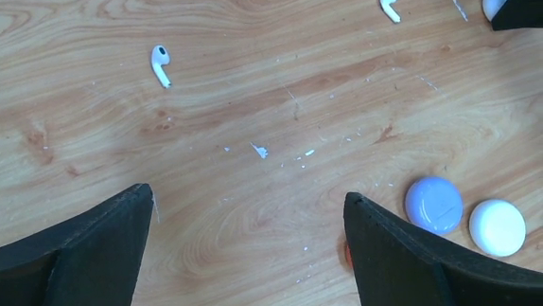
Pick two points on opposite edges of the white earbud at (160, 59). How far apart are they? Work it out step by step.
Real size ≈ 3.1 cm
Edges: (160, 44), (161, 82)
Size in pixels = √((161 − 160)² + (82 − 44)²) = 38 px
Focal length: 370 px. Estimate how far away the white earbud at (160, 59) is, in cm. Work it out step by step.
Depth = focal length × real size ÷ size in pixels = 370 × 3.1 ÷ 38 = 30.2 cm
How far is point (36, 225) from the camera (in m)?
0.26
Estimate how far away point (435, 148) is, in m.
0.34
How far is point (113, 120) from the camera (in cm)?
28.3
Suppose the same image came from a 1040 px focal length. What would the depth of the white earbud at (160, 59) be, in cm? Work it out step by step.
Depth = focal length × real size ÷ size in pixels = 1040 × 3.1 ÷ 38 = 84.8 cm
